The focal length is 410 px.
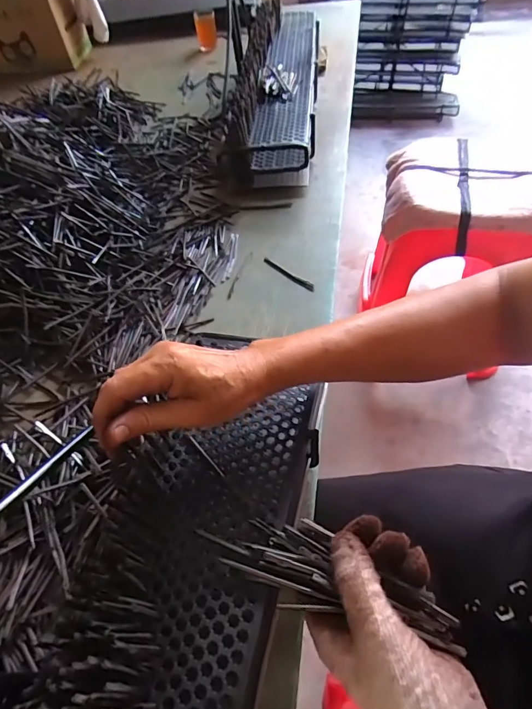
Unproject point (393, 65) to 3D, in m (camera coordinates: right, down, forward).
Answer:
(0.654, -1.496, 2.193)

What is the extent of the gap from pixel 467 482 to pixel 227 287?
385mm

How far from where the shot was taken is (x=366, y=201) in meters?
1.782

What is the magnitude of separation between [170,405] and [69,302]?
0.369 metres

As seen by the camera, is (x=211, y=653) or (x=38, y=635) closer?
(x=211, y=653)

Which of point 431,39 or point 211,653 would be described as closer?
point 211,653

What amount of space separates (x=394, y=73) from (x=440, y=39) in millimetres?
267

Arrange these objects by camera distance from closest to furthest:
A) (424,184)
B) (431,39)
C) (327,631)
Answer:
(327,631)
(424,184)
(431,39)

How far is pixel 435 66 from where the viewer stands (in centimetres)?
211.9

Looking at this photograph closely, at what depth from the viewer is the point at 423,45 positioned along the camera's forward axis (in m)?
2.070

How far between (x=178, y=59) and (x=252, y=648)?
1.335m

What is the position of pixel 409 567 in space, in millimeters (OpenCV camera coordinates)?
(91, 136, 265)

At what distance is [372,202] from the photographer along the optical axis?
178.7cm

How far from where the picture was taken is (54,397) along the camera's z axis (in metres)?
0.503

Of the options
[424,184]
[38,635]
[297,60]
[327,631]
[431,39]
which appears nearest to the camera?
[327,631]

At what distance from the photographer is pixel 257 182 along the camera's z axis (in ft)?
2.329

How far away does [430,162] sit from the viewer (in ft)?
3.150

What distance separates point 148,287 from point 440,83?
229.3 centimetres

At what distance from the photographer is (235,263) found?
0.622m

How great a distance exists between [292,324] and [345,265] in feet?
3.494

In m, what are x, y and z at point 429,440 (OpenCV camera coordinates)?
(0.423, 0.225, 1.097)

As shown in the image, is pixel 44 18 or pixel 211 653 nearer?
pixel 211 653

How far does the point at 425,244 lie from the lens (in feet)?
2.972
